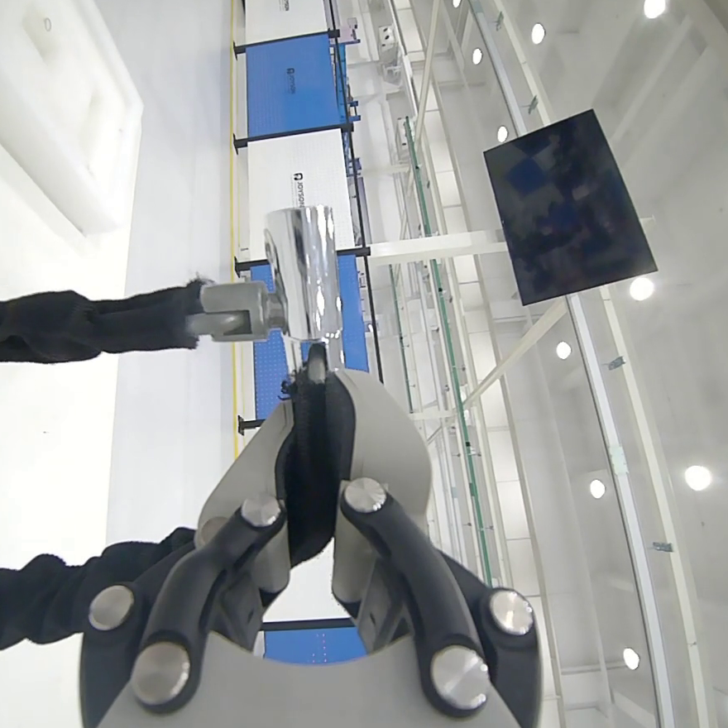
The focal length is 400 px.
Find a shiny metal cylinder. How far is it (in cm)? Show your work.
Location: (302, 268)
Endpoints: (297, 208), (309, 341)
Apparent size = sqrt((309 - 297)**2 + (341 - 208)**2) = 134 px
Physical size ~ 3.7 cm
Distance from the camera = focal length * physical size / apparent size = 400 * 3.7 / 134 = 11.0 cm
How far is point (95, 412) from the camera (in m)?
0.426
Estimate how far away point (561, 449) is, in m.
4.185
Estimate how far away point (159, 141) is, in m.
2.037
